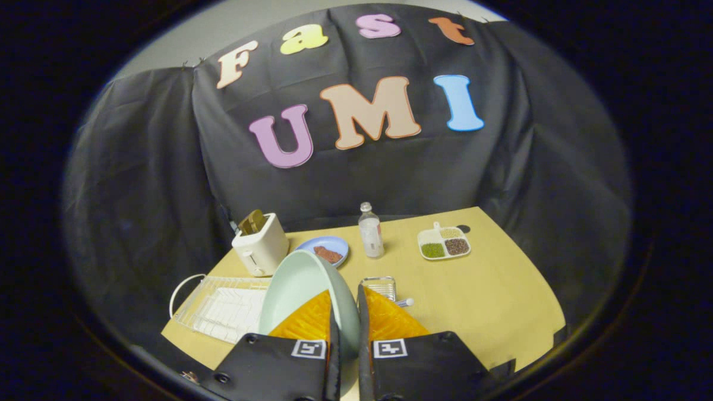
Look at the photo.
- How far does the camera sit from the spot at [420, 94] (inches)? Digits only.
= 25.9
- Camera-to-worktop seen at [490, 299] range (inches)? Digits only.
= 12.2
- In this picture, how far from the camera is the spot at [344, 205] (inches)? Digits only.
= 36.5
- Give the depth of the spot at [446, 219] relative to the camera. Give it in inches. Digits only.
= 26.9
